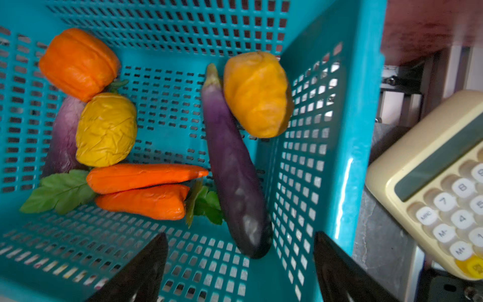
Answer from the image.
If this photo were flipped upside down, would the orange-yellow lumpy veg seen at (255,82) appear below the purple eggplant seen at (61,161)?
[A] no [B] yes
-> B
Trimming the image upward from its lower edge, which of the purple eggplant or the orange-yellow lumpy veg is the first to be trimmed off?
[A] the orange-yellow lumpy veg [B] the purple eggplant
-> B
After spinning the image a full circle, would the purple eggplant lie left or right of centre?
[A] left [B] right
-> A
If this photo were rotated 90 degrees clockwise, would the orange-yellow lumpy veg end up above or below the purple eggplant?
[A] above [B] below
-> B
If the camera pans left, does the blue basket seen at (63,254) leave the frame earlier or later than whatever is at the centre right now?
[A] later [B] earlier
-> A
